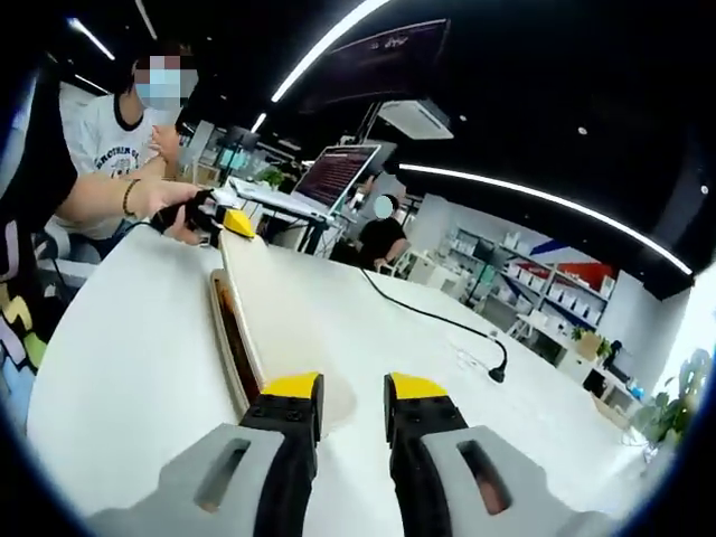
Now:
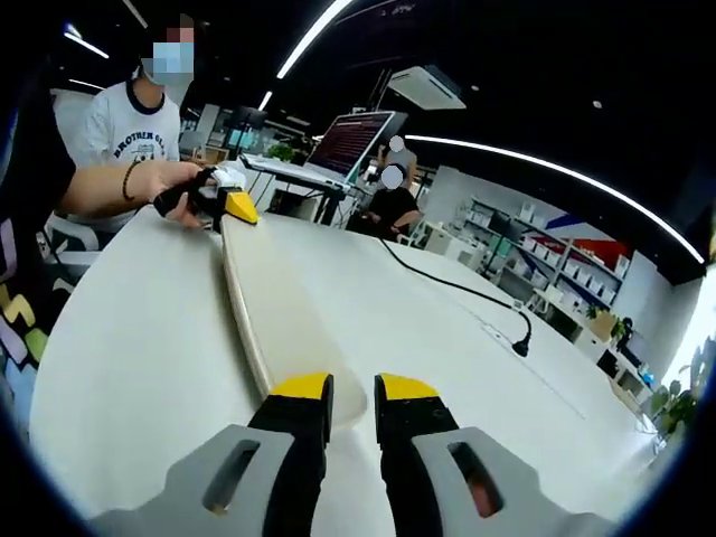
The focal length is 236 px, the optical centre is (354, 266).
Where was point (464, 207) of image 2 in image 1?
[450, 235]
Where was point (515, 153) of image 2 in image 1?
[501, 182]
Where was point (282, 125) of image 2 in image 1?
[273, 148]
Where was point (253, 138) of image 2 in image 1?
[244, 159]
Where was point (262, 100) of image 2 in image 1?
[255, 121]
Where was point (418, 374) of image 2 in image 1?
hidden
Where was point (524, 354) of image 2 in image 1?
[500, 380]
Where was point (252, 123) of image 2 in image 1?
[244, 145]
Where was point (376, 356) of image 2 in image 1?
[350, 379]
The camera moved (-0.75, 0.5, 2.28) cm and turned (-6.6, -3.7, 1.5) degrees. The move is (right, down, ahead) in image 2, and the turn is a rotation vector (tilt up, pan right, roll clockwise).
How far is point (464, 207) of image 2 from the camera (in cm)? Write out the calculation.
In image 1: (450, 235)
Lens distortion: too large to triangulate
Estimated depth ≈ 502.2 cm
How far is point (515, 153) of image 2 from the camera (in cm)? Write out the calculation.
In image 1: (501, 182)
Lens distortion: too large to triangulate
Estimated depth ≈ 293.2 cm
